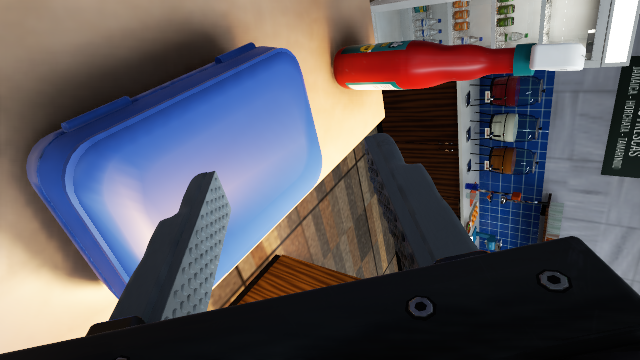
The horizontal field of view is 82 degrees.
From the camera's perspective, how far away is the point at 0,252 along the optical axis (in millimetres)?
220

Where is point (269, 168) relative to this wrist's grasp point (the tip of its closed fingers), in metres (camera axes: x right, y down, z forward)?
(-0.030, -0.007, 0.144)

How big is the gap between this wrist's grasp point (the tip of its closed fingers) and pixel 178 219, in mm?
50

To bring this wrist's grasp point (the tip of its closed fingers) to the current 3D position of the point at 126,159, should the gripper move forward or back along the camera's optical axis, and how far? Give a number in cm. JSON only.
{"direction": "forward", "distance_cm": 4.8}

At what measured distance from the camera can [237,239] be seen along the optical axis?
0.277 meters

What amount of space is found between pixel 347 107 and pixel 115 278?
381mm

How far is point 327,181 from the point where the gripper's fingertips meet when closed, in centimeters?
304.8

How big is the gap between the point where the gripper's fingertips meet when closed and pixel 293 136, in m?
0.168

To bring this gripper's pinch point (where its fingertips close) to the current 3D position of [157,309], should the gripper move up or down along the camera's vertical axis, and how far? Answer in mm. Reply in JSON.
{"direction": "down", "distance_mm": 33}

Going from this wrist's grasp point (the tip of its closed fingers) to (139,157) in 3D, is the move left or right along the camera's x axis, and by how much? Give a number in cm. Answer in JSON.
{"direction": "left", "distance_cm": 9.1}

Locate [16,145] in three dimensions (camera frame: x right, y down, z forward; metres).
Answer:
(-0.181, -0.021, 0.220)

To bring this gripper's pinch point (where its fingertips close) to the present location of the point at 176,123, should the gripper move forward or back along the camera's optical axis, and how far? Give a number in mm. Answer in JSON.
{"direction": "forward", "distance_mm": 70}

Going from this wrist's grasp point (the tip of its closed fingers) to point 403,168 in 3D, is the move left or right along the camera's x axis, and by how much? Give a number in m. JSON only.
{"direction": "right", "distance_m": 0.037}

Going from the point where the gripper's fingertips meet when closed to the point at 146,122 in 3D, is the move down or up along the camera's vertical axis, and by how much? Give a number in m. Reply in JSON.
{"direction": "up", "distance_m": 0.030}

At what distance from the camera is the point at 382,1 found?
3.240 meters

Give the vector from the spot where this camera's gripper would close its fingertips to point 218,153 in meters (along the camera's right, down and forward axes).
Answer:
(-0.059, -0.016, 0.099)

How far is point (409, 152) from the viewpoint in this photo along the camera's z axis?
12.179ft

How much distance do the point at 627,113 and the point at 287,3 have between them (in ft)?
12.393

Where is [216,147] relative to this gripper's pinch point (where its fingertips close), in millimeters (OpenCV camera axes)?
(-60, -20, 97)

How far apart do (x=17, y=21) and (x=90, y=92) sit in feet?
0.172
